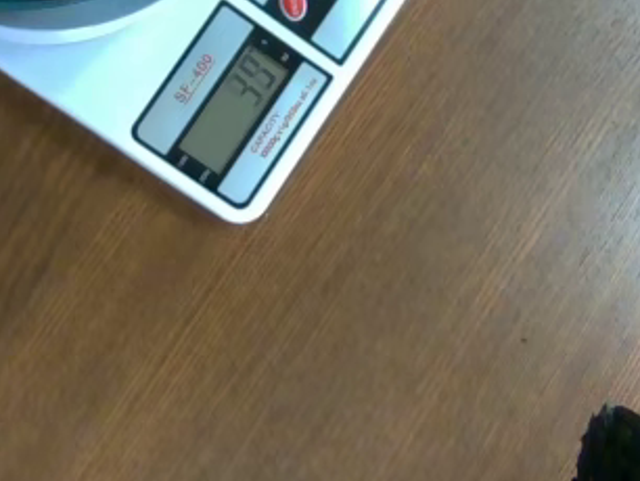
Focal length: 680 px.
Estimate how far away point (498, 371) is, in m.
0.290
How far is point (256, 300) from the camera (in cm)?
28.8
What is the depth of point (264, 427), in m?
0.283
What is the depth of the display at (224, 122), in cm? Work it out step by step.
Actual size ≈ 5.1 cm
Edges: (199, 160), (269, 58)
Size in the image = √((269 − 199)² + (160 − 58)²) = 124 px
Distance = focal length × actual size / size in the image = 680 × 5.1 / 124 = 28.0 cm
